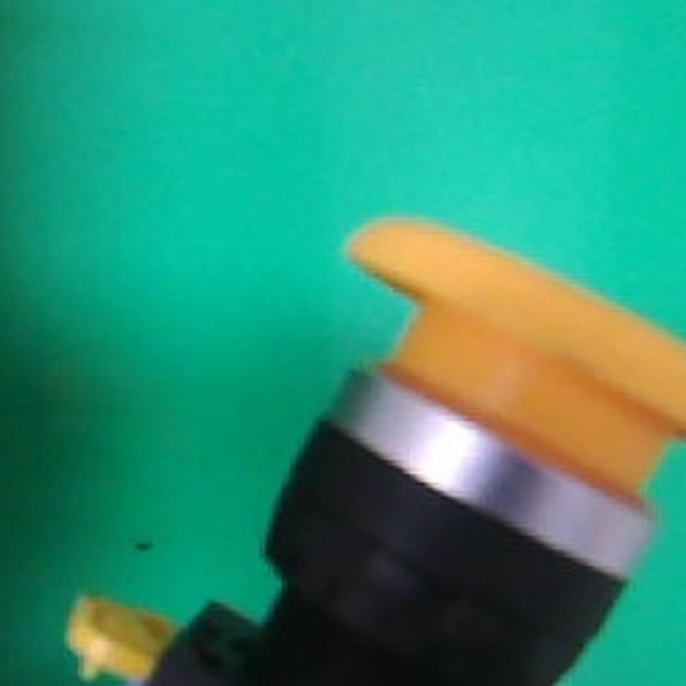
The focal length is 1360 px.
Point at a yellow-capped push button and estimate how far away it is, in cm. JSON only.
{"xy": [567, 375], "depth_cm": 10.6}
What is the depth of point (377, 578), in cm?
10.6
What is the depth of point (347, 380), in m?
0.114
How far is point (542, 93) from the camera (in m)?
0.193
